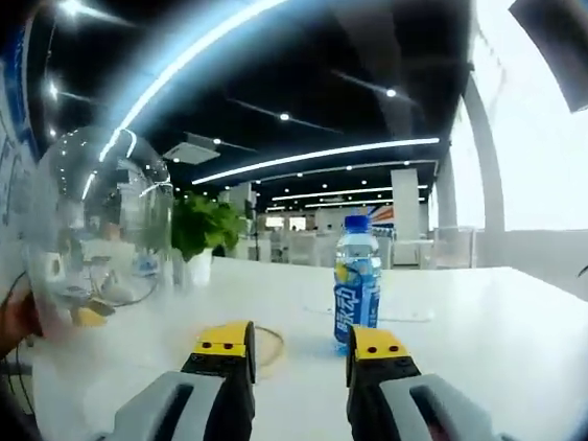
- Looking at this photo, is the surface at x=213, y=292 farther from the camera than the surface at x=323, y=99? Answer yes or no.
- No.
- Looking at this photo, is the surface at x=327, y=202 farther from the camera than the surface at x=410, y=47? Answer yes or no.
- Yes.
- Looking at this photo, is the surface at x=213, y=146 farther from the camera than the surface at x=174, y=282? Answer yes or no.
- Yes.
